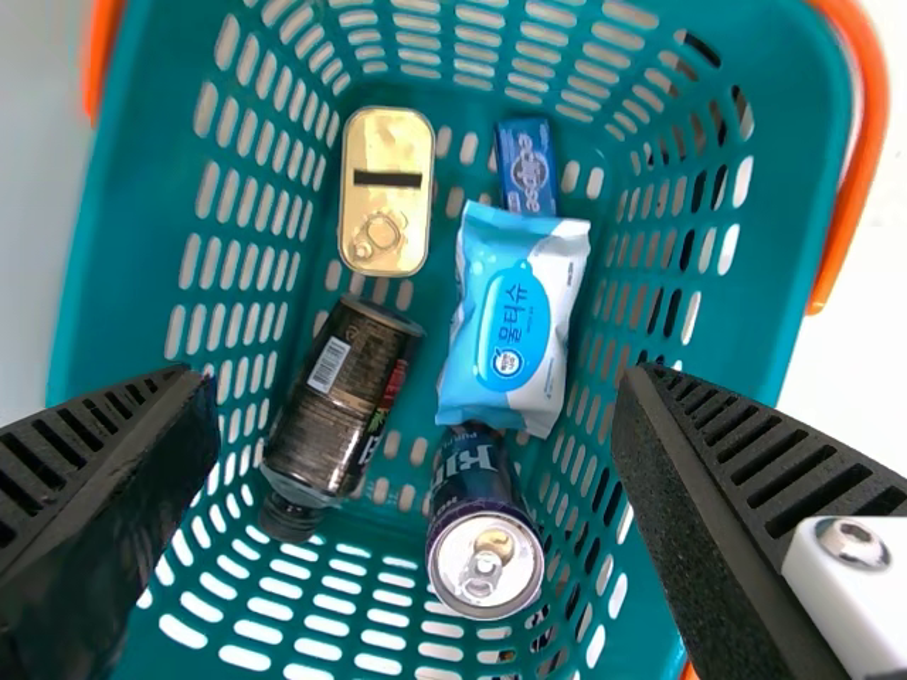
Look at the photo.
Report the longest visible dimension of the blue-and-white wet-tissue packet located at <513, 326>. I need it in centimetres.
14.4 cm end to end.

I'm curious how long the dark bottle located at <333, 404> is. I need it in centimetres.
Looks like 16.6 cm.

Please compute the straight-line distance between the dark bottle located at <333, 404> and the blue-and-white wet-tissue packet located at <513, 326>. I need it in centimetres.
Around 11.9 cm.

